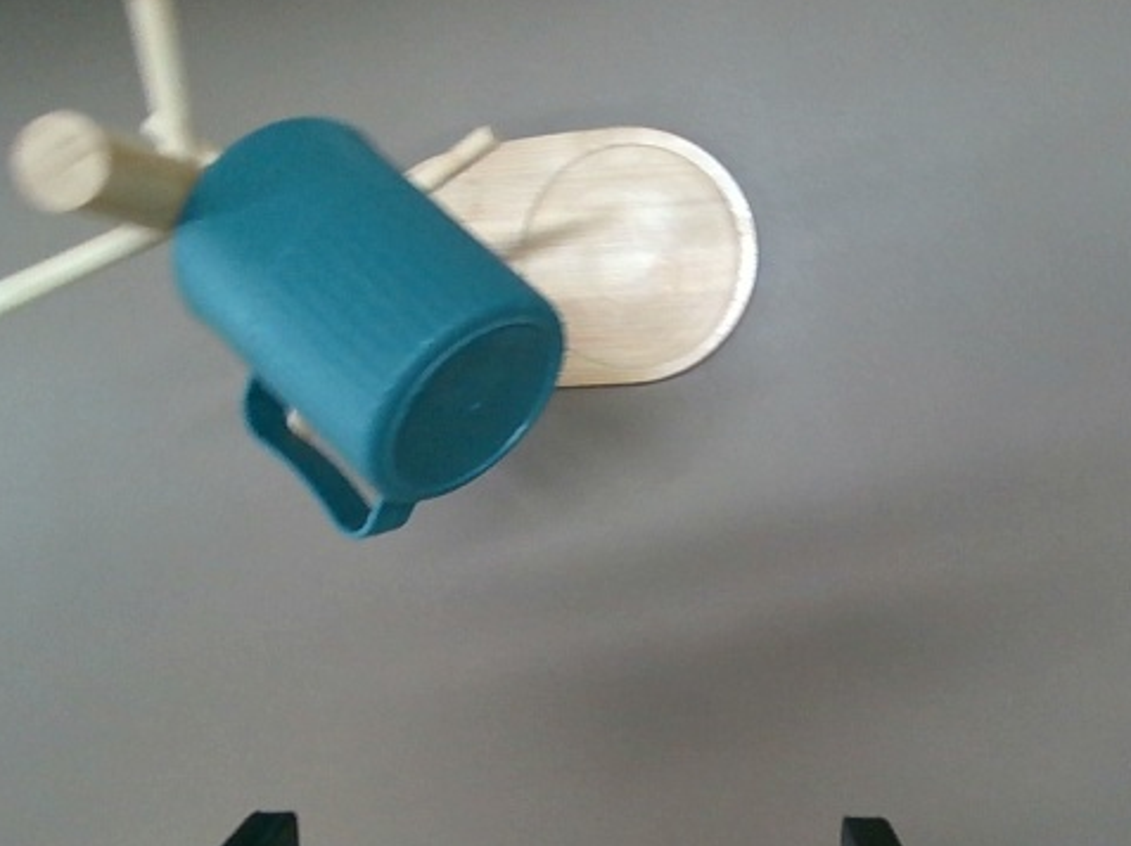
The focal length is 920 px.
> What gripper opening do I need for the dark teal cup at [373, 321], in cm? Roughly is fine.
The dark teal cup at [373, 321]: about 12 centimetres.
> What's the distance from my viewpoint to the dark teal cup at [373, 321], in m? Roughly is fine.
I'd estimate 0.24 metres.
